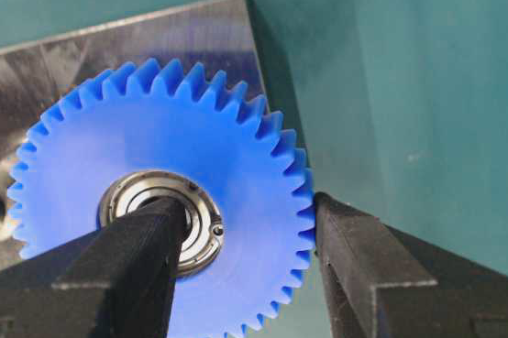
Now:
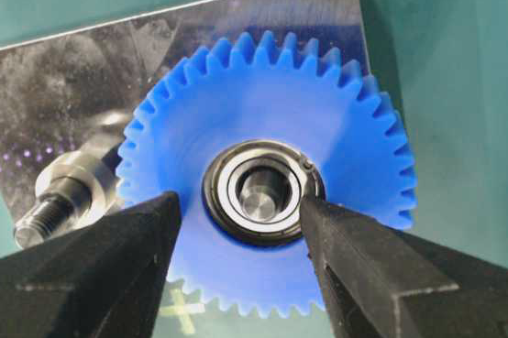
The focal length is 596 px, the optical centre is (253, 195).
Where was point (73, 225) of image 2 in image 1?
out of view
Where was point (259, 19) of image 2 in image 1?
[162, 43]
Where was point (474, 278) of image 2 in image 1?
on the gripper
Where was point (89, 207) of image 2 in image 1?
[1, 220]
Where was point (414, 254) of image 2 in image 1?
on the gripper
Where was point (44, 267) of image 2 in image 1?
on the gripper
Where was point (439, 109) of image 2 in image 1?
[332, 125]
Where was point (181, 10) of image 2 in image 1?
[89, 34]
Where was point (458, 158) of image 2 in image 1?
[352, 169]
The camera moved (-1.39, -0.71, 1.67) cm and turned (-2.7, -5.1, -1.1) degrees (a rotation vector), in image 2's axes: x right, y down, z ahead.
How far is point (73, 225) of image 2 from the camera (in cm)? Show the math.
In image 1: out of view, so can't triangulate
Depth ≈ 19.4 cm
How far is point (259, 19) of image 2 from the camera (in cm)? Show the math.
In image 1: (162, 43)
Lens distortion: small
Corrected for the turn = (162, 43) rotated by (2.7, 5.1, 1.1) degrees = (218, 13)
Disparity in x = 218 - 259 = -41 px
Pixels from centre = 218 - 253 = -35 px
Depth = (focal length * move right - pixels from centre * move ahead) / disparity = (596 * (-1.39) - (-35) * 1.67) / (-41) = (-828.44 - (-58.45)) / (-41) = -769.99 / (-41) = 18.8 cm
